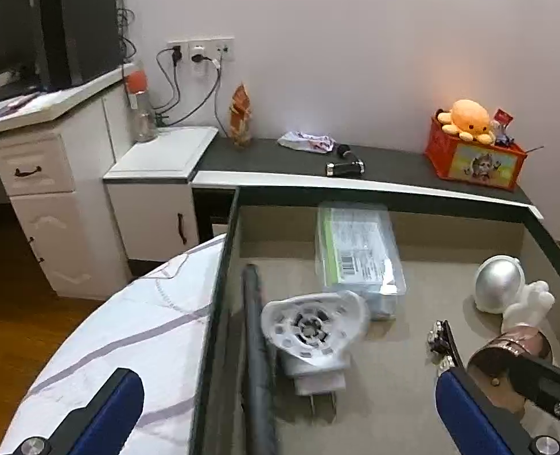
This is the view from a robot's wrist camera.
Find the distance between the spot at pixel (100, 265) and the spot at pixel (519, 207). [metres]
Roughly 1.139 m.
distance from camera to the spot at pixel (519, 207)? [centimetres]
28.7 cm from the camera.
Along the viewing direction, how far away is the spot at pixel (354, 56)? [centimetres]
It's roughly 111.8 cm from the lens.
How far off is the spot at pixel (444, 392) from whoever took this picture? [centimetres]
9.3 cm, roughly.
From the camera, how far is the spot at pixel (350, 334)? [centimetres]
18.4 cm.
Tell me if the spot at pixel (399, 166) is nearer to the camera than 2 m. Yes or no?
yes
